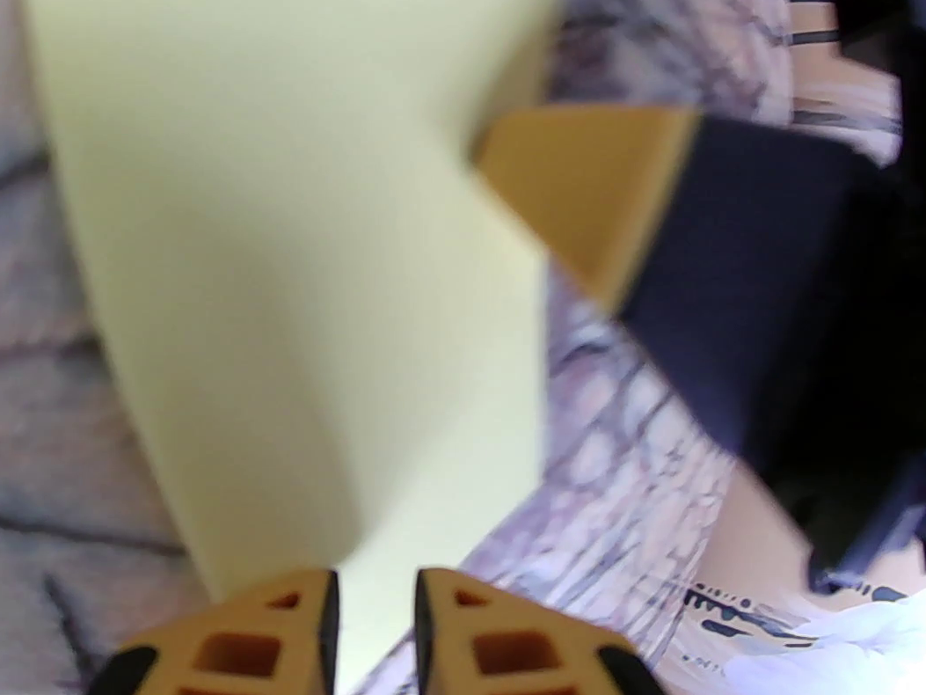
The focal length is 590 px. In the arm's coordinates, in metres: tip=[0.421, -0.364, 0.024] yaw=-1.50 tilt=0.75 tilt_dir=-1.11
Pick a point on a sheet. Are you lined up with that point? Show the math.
Sheet: pixel (291, 218)
Spot straight below the gripper: (304, 540)
Offset right in the picture ≈ -0.002 m
Offset up in the picture ≈ 0.058 m
Picture right, in the arm's axes = (cos(yaw), sin(yaw)) = (cos(-1.50), sin(-1.50)) = (0.071, -0.997)
Picture up, in the arm's axes = (-sin(yaw), cos(yaw)) = (0.997, 0.071)
Move = offset right × picture right + offset up × picture up = -0.002 × (0.071, -0.997) + 0.058 × (0.997, 0.071) = (0.058, 0.006) m
Goal = tip + move = (0.421, -0.364) + (0.058, 0.006) = (0.479, -0.358) m
Distance to move = √(0.058² + 0.006²) = 0.058 m
Lined up (within 0.02 m)? 0.058 ≥ 0.02, so no
